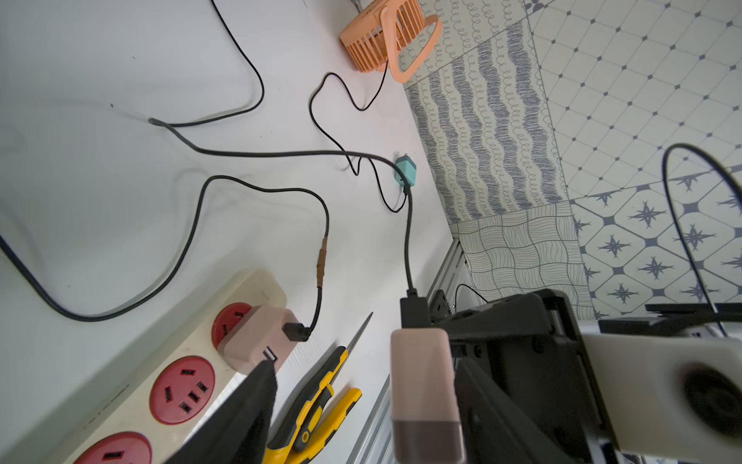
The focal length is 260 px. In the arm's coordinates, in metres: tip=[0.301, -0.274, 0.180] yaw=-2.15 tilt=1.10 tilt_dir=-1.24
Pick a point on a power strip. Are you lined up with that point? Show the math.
Power strip: pixel (186, 353)
Going straight down, the gripper lands at: (216, 347)
Offset right in the picture: about -0.014 m
Offset up in the picture: about -0.003 m
Picture right, in the arm's axes = (cos(yaw), sin(yaw)) = (cos(-2.15), sin(-2.15)) = (-0.547, -0.837)
Picture up, in the arm's axes = (-sin(yaw), cos(yaw)) = (0.837, -0.547)
Move = offset right * picture right + offset up * picture up = -0.014 * (-0.547, -0.837) + (-0.003) * (0.837, -0.547) = (0.005, 0.013) m
Target = tip + move = (0.301, -0.274) + (0.005, 0.013) = (0.306, -0.261) m
Length of the move = sqrt(0.005^2 + 0.013^2) = 0.014 m
Lined up (within 0.02 m)? 0.014 < 0.02, so yes
